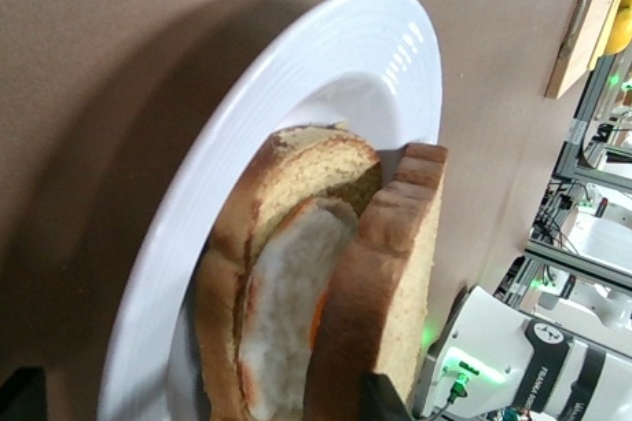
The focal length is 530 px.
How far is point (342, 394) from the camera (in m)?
0.152
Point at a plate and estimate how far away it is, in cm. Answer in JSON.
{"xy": [357, 63], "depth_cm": 18.1}
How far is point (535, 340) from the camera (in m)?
0.717
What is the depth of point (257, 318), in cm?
17.9
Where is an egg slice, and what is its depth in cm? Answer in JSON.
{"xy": [293, 268], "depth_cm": 18.5}
